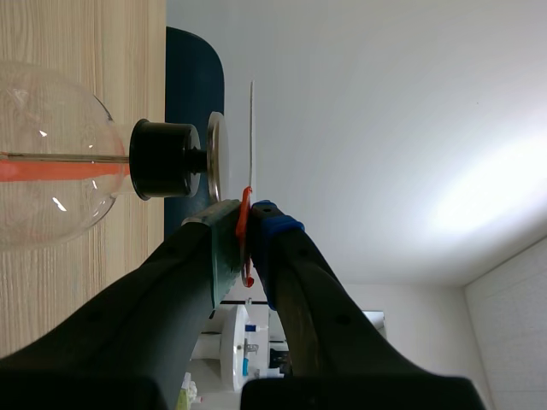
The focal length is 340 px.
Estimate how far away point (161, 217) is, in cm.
53.7
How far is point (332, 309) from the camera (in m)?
0.07
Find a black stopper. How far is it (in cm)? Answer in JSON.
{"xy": [167, 161], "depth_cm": 14.8}
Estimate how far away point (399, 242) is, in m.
1.91
